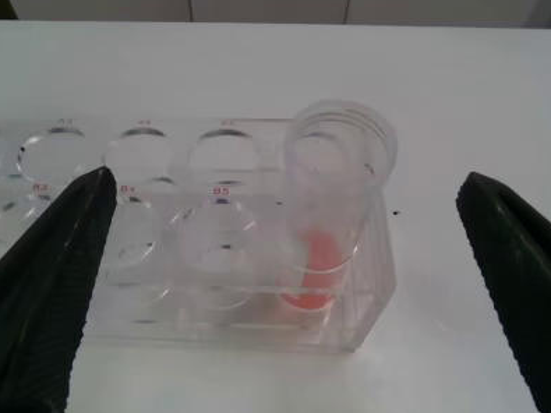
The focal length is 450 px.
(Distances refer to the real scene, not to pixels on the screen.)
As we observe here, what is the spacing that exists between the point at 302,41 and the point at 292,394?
0.24m

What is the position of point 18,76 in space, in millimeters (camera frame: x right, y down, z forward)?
(-182, -93, 305)

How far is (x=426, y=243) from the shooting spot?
0.24m

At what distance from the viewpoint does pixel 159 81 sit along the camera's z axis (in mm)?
304

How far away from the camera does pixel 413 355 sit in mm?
211

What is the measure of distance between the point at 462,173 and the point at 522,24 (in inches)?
29.03

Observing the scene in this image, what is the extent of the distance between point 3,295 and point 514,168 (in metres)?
0.28

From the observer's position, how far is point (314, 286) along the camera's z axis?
17.4 centimetres

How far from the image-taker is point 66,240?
3.43 inches

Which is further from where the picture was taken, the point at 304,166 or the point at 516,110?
the point at 516,110

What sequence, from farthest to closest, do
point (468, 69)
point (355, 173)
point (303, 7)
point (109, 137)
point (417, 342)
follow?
point (303, 7), point (468, 69), point (417, 342), point (109, 137), point (355, 173)

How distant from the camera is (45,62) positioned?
314mm

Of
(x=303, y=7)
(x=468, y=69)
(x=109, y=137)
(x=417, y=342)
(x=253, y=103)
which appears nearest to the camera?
(x=109, y=137)

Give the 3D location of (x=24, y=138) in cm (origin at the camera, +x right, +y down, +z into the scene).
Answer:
(-11.0, -3.0, 18.9)

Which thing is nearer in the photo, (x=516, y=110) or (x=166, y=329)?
(x=166, y=329)

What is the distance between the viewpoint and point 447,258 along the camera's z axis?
0.785 ft

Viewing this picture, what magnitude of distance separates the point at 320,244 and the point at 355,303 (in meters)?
0.04

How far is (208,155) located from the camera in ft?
0.62

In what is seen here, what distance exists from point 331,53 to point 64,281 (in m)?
0.28

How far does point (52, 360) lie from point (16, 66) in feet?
1.00

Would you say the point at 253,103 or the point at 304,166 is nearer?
the point at 304,166

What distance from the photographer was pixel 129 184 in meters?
0.18

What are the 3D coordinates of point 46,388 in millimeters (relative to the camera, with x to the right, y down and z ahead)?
(-39, 31, 75)
